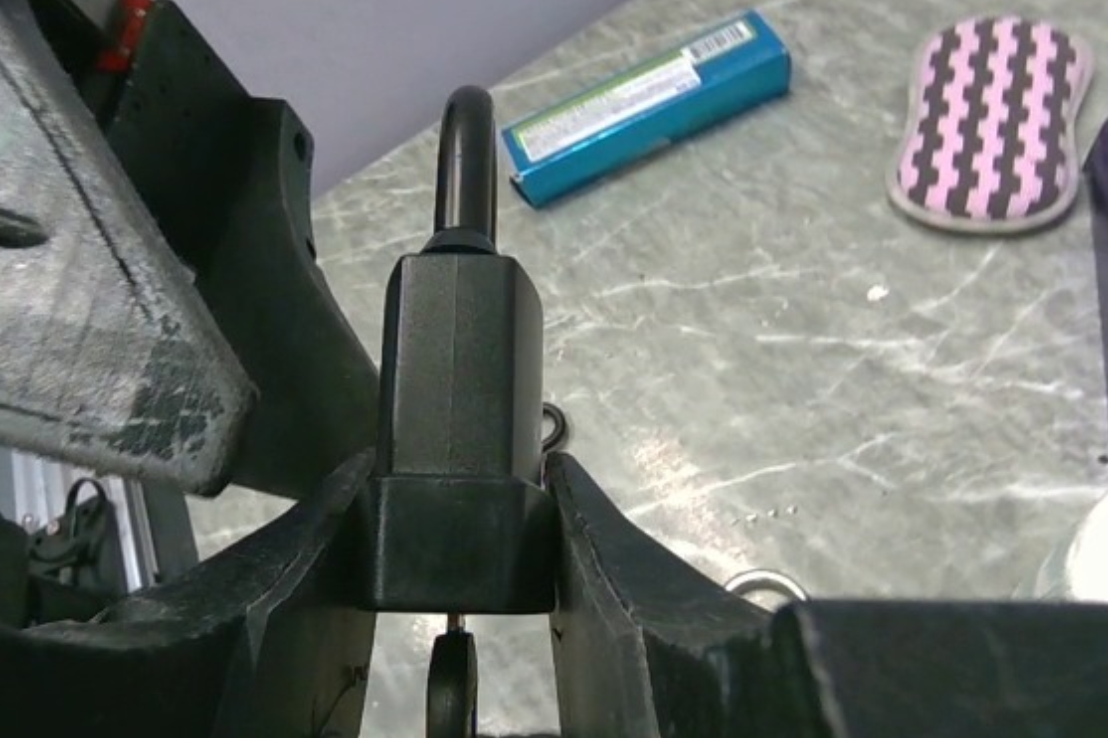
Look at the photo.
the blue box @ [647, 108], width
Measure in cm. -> 5.6 cm
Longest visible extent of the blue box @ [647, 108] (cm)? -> 19.1 cm
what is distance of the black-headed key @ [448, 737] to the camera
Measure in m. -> 0.104 m
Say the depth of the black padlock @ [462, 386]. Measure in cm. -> 10.3 cm
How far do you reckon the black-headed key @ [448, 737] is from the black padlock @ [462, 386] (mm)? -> 47 mm
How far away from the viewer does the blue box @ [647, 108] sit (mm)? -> 504 mm
